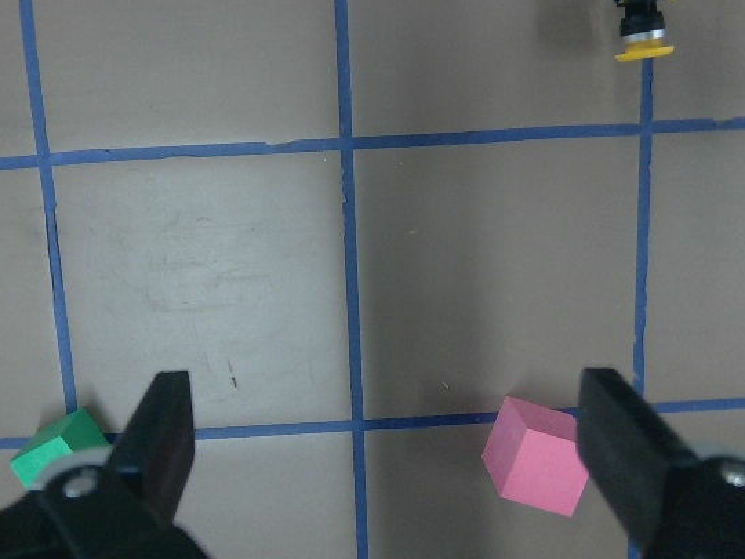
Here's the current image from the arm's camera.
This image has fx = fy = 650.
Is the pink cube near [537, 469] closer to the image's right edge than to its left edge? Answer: yes
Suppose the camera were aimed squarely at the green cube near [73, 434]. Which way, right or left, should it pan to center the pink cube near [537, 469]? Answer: right
